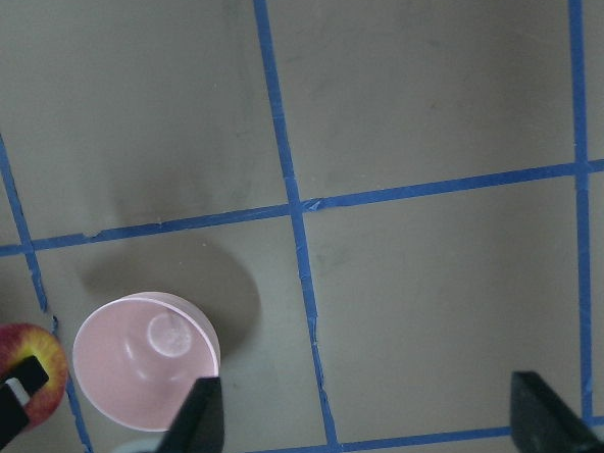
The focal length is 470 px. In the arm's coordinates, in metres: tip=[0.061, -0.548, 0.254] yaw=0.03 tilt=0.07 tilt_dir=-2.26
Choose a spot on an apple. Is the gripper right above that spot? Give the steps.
Apple: pixel (21, 340)
Where the gripper would land: (357, 237)
Offset right in the picture: about -0.234 m
Offset up in the picture: about -0.050 m
Picture right, in the arm's axes = (cos(yaw), sin(yaw)) = (cos(0.03), sin(0.03)) = (1.000, 0.030)
Picture up, in the arm's axes = (-sin(yaw), cos(yaw)) = (-0.030, 1.000)
Move = offset right * picture right + offset up * picture up = -0.234 * (1.000, 0.030) + (-0.050) * (-0.030, 1.000) = (-0.233, -0.057) m
New position = tip + move = (0.061, -0.548) + (-0.233, -0.057) = (-0.172, -0.605) m
Distance to move = sqrt((-0.233)^2 + (-0.057)^2) = 0.240 m
Lined up (within 0.02 m)? 0.240 >= 0.02, so no
